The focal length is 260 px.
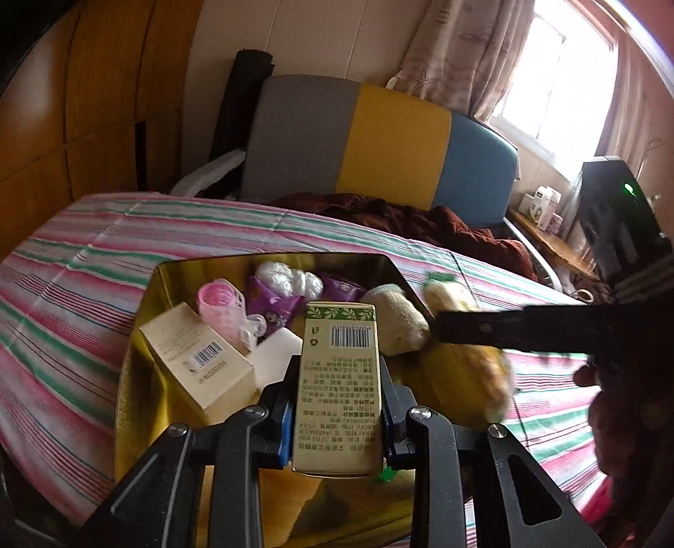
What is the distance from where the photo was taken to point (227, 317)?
0.639 feet

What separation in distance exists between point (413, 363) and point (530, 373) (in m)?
0.21

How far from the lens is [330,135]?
80.9 cm

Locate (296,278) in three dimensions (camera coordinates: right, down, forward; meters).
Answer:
(-0.041, -0.018, 0.273)

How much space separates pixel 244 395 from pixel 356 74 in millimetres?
1242

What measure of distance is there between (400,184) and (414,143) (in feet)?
0.57

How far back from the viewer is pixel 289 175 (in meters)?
0.88

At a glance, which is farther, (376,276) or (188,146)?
(188,146)

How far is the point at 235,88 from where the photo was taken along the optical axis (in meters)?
0.74

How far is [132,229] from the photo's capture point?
0.34 metres

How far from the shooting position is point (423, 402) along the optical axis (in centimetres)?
22.2

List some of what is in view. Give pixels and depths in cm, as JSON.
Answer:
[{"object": "gold tin", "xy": [270, 258], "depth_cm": 27.6}, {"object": "cream carton", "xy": [198, 358], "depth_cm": 16.1}, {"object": "barcode", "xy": [340, 333], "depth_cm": 10.7}, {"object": "pale sock", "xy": [400, 316], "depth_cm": 24.6}, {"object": "dark red blanket", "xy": [421, 219], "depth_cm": 79.1}, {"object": "pink roller", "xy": [221, 306], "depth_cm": 19.3}]

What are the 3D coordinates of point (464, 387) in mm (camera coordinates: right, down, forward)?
(111, 78, 192)

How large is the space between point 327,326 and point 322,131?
0.92 meters

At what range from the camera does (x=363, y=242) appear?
1.434 feet

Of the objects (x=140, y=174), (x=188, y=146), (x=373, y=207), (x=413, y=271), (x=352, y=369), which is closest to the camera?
(x=352, y=369)

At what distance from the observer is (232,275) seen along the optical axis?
271 millimetres

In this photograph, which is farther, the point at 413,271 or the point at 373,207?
the point at 373,207
